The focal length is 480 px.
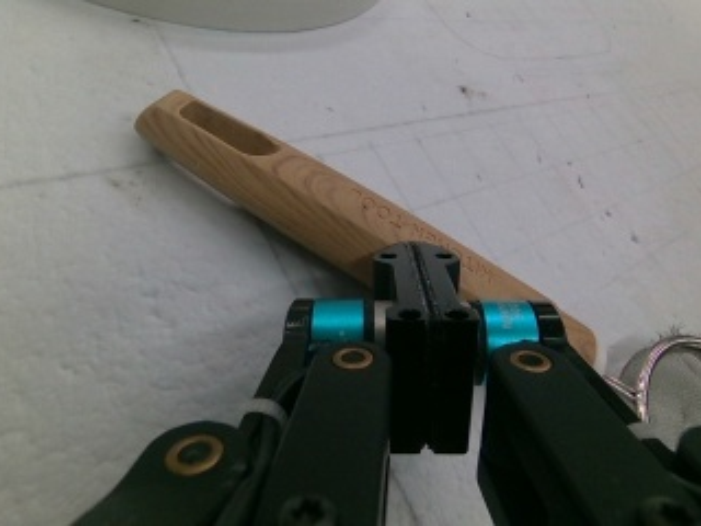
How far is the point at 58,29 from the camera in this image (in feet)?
0.388

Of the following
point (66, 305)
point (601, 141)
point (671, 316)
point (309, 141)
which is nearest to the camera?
point (66, 305)

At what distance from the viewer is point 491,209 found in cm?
15.5

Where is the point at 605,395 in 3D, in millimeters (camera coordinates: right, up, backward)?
(35, -18, -63)

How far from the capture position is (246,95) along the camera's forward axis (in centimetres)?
13.4

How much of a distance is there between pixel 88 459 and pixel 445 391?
6.0cm

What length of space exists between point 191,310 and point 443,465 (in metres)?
0.064

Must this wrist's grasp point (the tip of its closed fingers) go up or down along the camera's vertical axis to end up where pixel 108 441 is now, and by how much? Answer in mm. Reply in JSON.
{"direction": "down", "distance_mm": 23}

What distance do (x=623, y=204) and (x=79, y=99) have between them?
194 mm

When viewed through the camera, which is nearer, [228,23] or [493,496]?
[493,496]

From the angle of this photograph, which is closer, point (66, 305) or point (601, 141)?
point (66, 305)

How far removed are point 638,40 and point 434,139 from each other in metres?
0.236

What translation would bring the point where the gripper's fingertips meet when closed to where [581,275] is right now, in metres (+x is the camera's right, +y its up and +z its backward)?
(0.065, 0.003, -0.045)

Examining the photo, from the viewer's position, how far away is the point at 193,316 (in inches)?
3.85

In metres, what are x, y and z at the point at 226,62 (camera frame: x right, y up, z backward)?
(-0.035, 0.057, -0.137)

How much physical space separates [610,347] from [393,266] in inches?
3.93

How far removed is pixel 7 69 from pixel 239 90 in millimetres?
53

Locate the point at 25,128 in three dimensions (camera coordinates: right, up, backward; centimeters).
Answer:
(-6.9, 2.9, -10.3)

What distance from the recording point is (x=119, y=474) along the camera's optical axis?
0.081m

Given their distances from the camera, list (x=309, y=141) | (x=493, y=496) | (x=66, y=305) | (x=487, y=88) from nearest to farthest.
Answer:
(x=493, y=496) → (x=66, y=305) → (x=309, y=141) → (x=487, y=88)

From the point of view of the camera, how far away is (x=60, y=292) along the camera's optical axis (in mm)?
90

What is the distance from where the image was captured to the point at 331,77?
15.3 cm

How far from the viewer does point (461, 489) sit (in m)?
0.103

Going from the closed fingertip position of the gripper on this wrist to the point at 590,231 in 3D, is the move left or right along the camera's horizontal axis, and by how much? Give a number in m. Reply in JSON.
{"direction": "right", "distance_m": 0.076}

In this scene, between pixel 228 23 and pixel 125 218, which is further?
pixel 228 23

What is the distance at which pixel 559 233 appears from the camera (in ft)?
0.540

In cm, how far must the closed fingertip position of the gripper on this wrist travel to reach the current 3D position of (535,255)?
6.3
